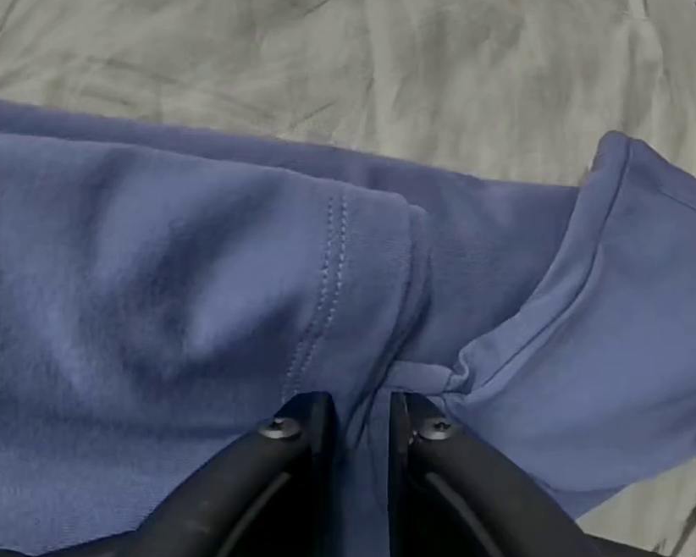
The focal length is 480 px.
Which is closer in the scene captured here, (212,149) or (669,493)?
(212,149)

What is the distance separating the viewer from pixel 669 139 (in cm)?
29.0

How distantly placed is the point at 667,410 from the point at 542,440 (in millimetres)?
59

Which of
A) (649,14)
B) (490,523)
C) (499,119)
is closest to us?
(490,523)

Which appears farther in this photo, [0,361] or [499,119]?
[499,119]

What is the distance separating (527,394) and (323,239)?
8.3 cm

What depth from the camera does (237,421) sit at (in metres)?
0.116

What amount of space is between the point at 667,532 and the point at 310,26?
12.34 inches

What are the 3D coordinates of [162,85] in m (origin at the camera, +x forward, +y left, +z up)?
(0.123, 0.053, 0.053)

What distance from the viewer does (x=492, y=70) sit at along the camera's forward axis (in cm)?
19.6

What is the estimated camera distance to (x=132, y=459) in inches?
4.06

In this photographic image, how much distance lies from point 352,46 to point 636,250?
0.137 m

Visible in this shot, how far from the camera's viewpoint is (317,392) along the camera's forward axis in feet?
0.397

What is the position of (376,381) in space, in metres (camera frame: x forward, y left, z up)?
(0.130, -0.008, -0.028)

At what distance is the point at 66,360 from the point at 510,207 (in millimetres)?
145

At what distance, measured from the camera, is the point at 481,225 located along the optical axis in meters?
0.155

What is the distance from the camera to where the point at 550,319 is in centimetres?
15.2

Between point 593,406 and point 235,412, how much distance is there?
0.114 meters

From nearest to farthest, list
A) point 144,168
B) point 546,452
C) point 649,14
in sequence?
point 144,168
point 546,452
point 649,14

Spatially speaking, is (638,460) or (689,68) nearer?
(638,460)

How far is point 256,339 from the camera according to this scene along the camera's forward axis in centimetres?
11.3

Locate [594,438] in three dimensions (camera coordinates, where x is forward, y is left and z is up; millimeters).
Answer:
(150, -84, -59)

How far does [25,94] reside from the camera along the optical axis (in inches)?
4.05
